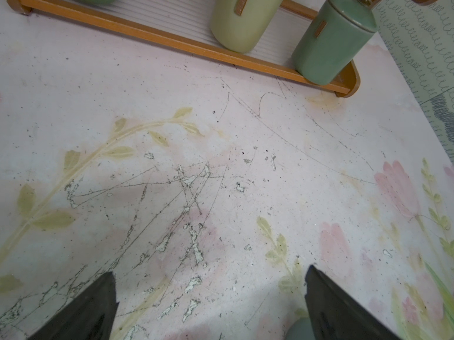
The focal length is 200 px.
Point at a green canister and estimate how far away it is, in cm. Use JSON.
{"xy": [342, 27], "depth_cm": 25.4}
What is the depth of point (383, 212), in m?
0.320
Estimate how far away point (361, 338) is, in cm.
6.3
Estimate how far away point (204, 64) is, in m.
0.286
